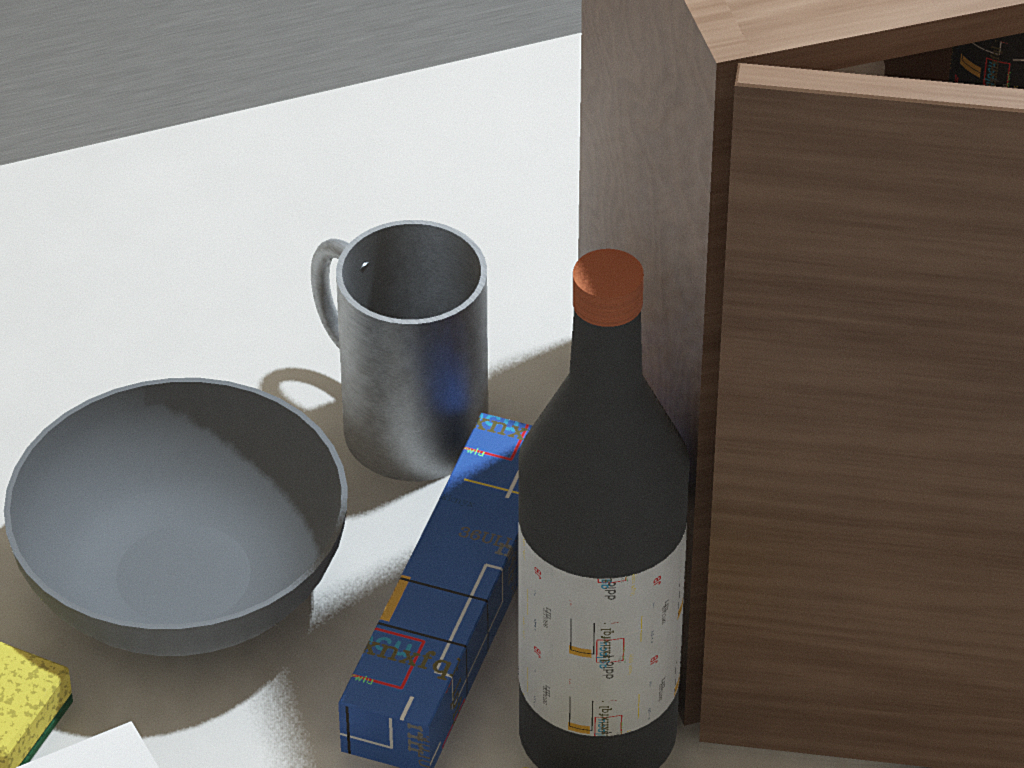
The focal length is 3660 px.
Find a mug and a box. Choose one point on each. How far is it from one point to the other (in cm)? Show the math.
Mug: pixel (407, 364), depth ≈ 181.2 cm
Box: pixel (441, 609), depth ≈ 176.1 cm
Difference in the image plane ≈ 11.9 cm
Depth difference = 181.2 - 176.1 = 5.1 cm
Total distance = sqrt(difference in the image plane^2 + depth difference^2) = sqrt(11.9^2 + 5.1^2) = 12.9 cm
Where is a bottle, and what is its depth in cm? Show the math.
Pixel: (602, 544)
Opposite edges: (519, 507), (686, 510)
Size in pixels = sqrt((686 - 519)^2 + (510 - 507)^2) = 167 px
Actual size ≈ 7.4 cm
Distance = focal length * actual size / size in pixels = 3660 * 7.4 / 167 = 162.2 cm
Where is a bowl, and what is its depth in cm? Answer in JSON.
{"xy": [176, 514], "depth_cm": 184.9}
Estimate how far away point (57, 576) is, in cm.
180.2
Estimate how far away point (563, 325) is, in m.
1.95
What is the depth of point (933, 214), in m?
1.49
